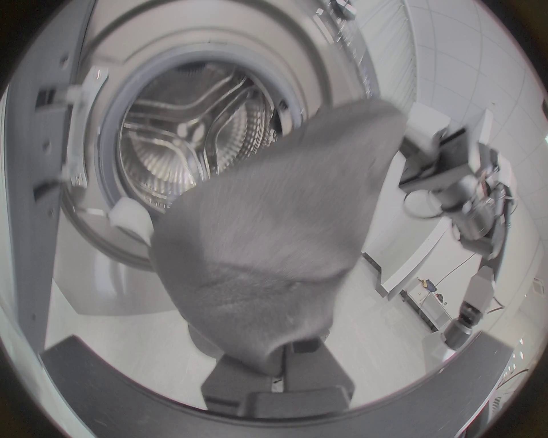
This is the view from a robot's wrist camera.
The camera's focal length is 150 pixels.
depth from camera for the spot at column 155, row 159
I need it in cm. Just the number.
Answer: 34.8
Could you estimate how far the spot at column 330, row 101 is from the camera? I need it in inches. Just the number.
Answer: 8.3
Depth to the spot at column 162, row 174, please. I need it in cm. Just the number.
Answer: 38.6
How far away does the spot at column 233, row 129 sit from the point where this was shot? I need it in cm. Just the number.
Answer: 43.5
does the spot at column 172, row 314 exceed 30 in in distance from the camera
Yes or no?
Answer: No.
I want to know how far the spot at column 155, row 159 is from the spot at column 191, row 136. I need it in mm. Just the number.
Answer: 128
